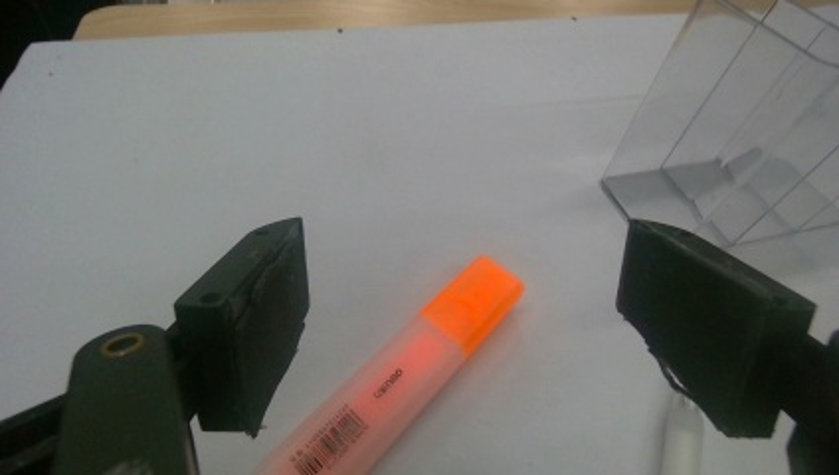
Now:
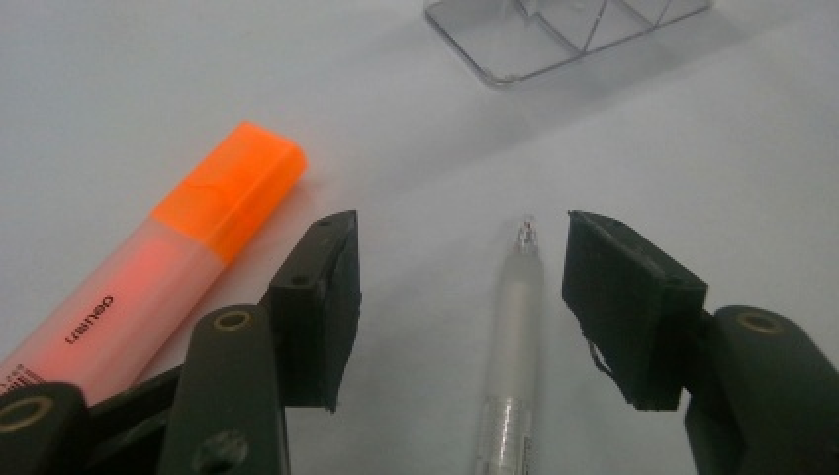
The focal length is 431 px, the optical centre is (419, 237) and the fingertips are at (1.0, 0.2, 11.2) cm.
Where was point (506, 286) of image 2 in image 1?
[671, 433]
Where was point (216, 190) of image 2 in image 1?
[466, 305]
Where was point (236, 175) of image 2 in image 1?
[479, 295]
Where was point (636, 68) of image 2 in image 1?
[777, 265]
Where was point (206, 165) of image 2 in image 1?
[458, 282]
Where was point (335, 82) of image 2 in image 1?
[532, 227]
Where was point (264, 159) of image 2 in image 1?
[498, 285]
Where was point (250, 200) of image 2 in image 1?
[490, 316]
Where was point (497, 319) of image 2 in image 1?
[663, 456]
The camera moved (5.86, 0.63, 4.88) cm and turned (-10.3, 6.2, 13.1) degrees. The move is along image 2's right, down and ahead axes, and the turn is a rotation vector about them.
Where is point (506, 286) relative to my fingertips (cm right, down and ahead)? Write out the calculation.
In image 1: (671, 433)
Lens distortion: small
With the camera's turn undone = (671, 433) rotated by (10.3, -6.2, -13.1) degrees = (627, 289)
Disparity in x = 627 - 506 = 121 px
Pixels from centre = 627 - 419 = 208 px
Depth = (focal length * move right - pixels from centre * move ahead) / disparity = (431 * 5.86 - 208 * 4.88) / 121 = (2525.66 - 1015.04) / 121 = 1510.62 / 121 = 12.5 cm
Right of the camera = (x - centre x) * depth / focal length = (506 - 419) * 12.5 / 431 = 2.5 cm
Down from the camera = (y - centre y) * depth / focal length = (286 - 237) * 12.5 / 431 = 1.4 cm
From the fingertips = (right, down, depth) - fingertips = (2.5, 1.4, 12.5) - (1.0, 0.2, 11.2) = (1.5, 1.2, 1.3) cm
Would the fingertips close on that exact spot? maybe
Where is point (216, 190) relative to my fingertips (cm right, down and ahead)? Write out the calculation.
In image 1: (466, 305)
Lens distortion: small
With the camera's turn undone = (466, 305) rotated by (10.3, -6.2, -13.1) degrees = (424, 220)
Disparity in x = 424 - 216 = 208 px
Pixels from centre = 424 - 419 = 5 px
Depth = (focal length * move right - pixels from centre * move ahead) / disparity = (431 * 5.86 - 5 * 4.88) / 208 = (2525.66 - 24.4) / 208 = 2501.26 / 208 = 12.0 cm
Right of the camera = (x - centre x) * depth / focal length = (216 - 419) * 12.0 / 431 = -5.7 cm
Down from the camera = (y - centre y) * depth / focal length = (190 - 237) * 12.0 / 431 = -1.3 cm
From the fingertips = (right, down, depth) - fingertips = (-5.7, -1.3, 12.0) - (1.0, 0.2, 11.2) = (-6.7, -1.5, 0.8) cm
Would the fingertips close on that exact spot? no
